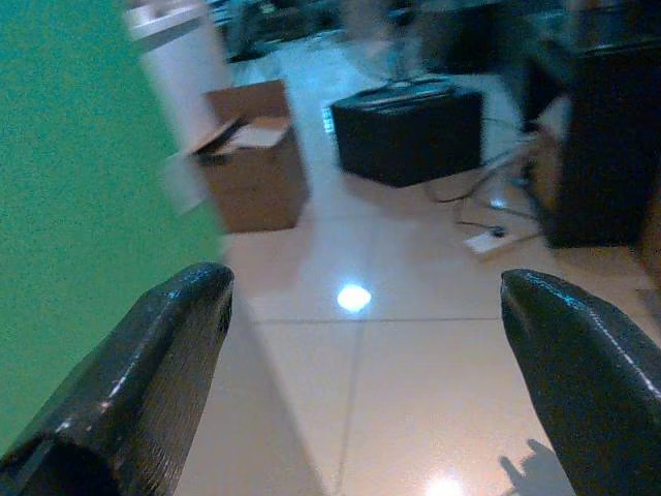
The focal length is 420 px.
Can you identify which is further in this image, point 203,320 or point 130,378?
point 203,320

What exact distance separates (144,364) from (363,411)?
2.994ft

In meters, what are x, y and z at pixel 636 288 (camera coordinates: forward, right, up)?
(0.987, 0.712, -0.085)

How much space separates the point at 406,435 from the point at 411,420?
0.034 metres

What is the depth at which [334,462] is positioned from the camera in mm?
847

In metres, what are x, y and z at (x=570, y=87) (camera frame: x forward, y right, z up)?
(0.894, 0.505, 0.356)

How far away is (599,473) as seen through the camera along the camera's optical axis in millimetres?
68

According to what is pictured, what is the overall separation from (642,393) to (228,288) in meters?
0.081

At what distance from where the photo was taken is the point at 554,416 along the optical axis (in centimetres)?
8.0

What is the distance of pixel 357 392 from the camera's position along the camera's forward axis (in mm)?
943

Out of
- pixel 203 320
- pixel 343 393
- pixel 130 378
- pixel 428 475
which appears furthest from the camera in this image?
pixel 343 393

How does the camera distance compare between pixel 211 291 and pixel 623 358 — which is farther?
pixel 211 291

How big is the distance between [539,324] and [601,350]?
0.018 meters

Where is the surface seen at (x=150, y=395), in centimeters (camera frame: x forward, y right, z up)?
(6.2, -2.8, -2.1)

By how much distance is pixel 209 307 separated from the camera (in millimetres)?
86

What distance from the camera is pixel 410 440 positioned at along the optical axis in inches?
33.47

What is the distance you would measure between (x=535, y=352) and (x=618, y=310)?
0.018 metres

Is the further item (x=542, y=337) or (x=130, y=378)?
(x=542, y=337)

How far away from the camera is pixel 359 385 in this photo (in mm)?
954

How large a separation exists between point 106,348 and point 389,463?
0.874m

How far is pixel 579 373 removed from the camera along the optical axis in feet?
0.237

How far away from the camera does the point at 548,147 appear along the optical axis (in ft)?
3.465

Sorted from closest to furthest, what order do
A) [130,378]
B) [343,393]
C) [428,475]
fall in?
[130,378] < [428,475] < [343,393]
